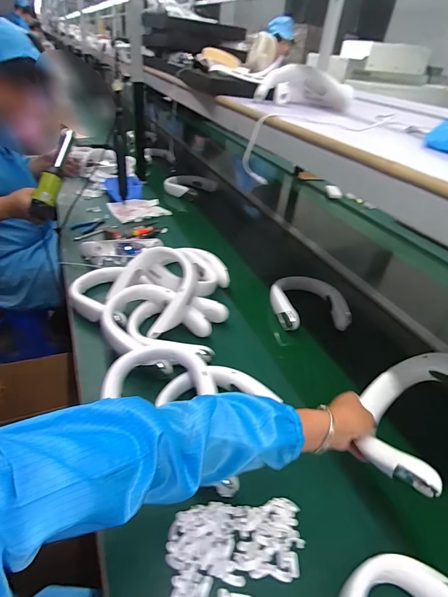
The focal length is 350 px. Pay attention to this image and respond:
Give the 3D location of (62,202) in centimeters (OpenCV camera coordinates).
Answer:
(-55.1, -32.7, 118.6)

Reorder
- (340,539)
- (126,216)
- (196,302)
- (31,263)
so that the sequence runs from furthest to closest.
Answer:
(126,216) > (31,263) > (196,302) > (340,539)

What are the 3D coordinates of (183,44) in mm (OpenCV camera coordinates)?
(-127, -801, 1096)

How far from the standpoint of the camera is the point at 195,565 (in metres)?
0.441

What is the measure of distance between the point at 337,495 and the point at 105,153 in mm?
1437

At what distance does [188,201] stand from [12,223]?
686 millimetres

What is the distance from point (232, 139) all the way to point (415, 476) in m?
2.431

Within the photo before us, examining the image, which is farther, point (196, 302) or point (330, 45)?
point (330, 45)

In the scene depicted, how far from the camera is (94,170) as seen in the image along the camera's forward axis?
136.9 centimetres

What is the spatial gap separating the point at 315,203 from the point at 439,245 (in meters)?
0.681

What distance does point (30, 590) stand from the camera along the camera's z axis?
55.3 cm

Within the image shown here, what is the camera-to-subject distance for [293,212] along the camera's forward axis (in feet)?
6.805

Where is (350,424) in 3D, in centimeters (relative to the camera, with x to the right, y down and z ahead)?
(18.1, 18.1, 49.8)

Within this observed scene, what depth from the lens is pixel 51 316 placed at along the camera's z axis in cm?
139.6

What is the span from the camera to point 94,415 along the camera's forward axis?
351mm

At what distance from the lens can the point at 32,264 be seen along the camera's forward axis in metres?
1.056

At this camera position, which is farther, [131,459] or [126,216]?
[126,216]

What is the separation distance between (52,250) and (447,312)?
1.949 meters

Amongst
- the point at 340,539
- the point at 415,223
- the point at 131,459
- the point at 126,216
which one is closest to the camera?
the point at 131,459

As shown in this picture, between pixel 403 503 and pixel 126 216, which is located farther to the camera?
pixel 126 216

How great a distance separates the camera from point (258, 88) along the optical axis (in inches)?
31.66

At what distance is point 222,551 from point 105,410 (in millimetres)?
273

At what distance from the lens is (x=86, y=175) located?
1.344 metres
